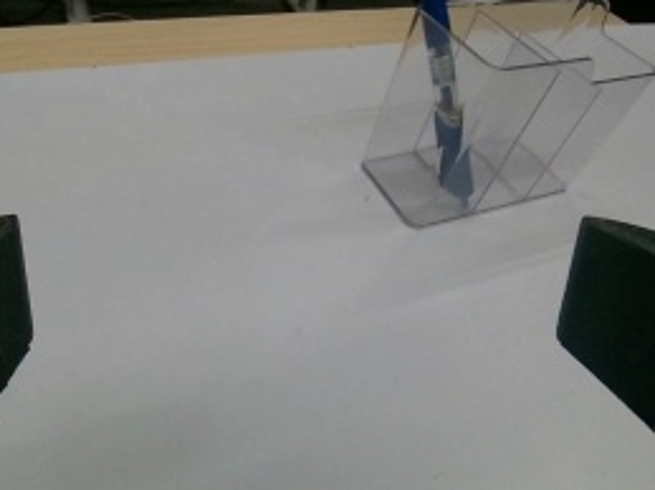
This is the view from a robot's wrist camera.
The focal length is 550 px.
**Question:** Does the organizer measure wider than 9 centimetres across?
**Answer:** yep

